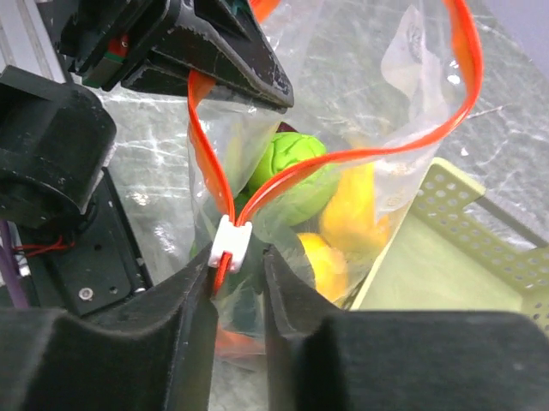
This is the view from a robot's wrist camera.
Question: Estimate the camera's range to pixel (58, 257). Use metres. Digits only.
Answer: 0.302

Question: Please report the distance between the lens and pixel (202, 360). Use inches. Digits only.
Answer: 4.5

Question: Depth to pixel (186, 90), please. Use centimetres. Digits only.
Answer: 16.4

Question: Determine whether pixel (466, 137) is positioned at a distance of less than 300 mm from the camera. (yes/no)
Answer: no

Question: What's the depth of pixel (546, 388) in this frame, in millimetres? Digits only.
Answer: 31

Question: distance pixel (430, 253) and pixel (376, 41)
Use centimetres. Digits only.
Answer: 32.2

